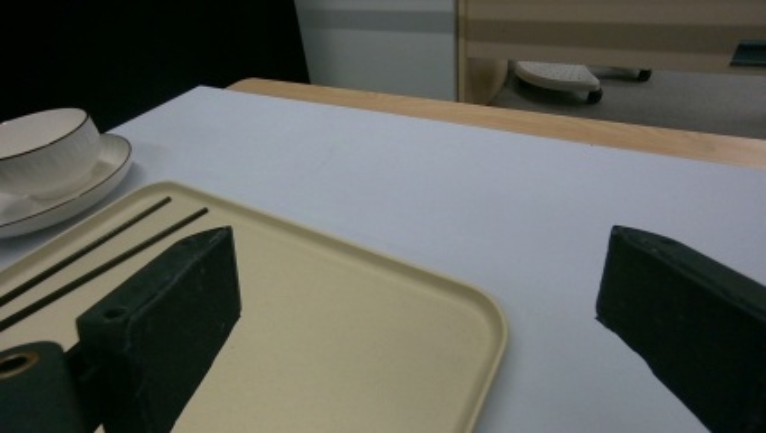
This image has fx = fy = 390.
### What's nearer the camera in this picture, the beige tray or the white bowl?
Of the beige tray and the white bowl, the shallower in depth is the beige tray.

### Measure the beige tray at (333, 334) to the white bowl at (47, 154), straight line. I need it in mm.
Between the beige tray at (333, 334) and the white bowl at (47, 154), the distance is 327 mm.

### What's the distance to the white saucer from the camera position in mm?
The depth of the white saucer is 394 mm.

